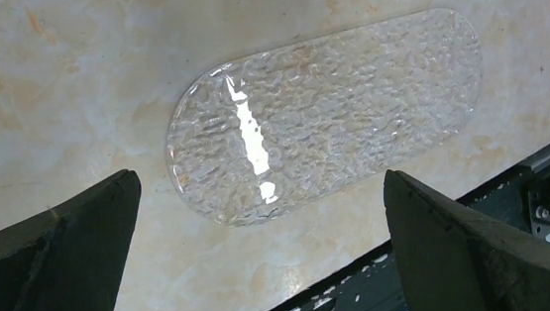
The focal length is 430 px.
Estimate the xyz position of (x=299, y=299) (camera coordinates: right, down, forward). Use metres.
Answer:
(0.019, 0.114, 0.351)

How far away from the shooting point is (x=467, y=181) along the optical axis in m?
0.416

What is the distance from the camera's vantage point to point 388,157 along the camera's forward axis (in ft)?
1.191

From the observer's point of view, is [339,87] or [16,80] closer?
[16,80]

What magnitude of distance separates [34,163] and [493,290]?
0.237 metres

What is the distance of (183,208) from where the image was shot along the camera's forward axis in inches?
11.28

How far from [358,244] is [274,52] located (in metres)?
0.177

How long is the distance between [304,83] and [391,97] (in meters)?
0.085

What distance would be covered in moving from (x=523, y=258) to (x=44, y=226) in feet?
0.313

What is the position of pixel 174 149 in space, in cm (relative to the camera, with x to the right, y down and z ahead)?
(-6.5, -0.4, 27.5)

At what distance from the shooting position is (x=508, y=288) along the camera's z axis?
7.8 centimetres

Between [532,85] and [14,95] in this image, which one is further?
[532,85]

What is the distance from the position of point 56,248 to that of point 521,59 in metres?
0.453

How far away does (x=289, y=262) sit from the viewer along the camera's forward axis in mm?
337

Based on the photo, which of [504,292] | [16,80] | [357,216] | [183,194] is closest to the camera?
[504,292]

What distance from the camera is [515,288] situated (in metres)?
0.076

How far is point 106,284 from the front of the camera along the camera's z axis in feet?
0.391

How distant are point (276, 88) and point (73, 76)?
0.132 meters

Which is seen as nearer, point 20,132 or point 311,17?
point 20,132

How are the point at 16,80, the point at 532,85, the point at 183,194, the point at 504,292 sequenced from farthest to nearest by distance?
the point at 532,85, the point at 183,194, the point at 16,80, the point at 504,292

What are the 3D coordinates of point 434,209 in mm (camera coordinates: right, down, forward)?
(40, 13, 109)

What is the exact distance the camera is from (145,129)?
264 millimetres

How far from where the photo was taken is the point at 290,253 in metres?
0.336
